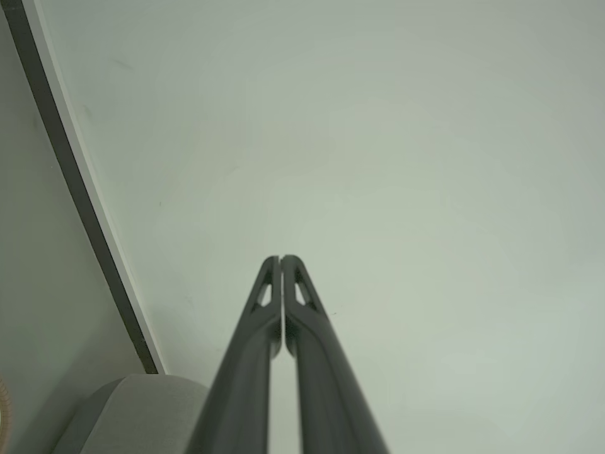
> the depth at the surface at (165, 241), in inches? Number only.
27.6
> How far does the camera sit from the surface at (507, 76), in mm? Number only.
563
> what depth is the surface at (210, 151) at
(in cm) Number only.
60.7
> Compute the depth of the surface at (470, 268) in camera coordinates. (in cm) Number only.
74.9
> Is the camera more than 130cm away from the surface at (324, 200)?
no
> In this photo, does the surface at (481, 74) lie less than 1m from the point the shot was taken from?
yes
